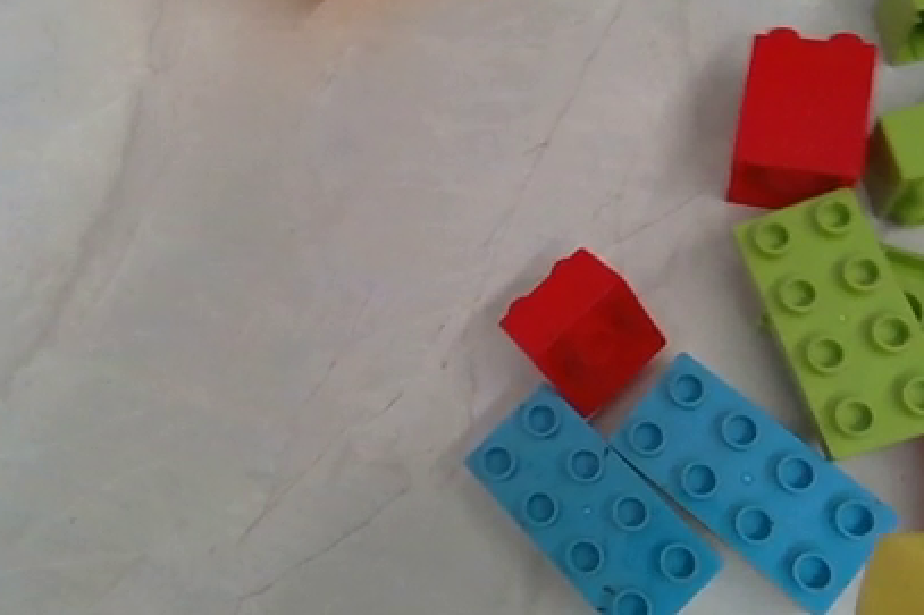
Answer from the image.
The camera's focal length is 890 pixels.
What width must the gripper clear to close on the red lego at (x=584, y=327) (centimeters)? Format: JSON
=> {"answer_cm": 3}
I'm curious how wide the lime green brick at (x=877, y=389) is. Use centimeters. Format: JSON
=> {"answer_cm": 3}
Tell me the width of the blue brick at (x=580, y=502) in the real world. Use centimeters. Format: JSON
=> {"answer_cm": 3}
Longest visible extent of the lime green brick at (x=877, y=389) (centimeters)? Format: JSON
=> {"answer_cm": 6}
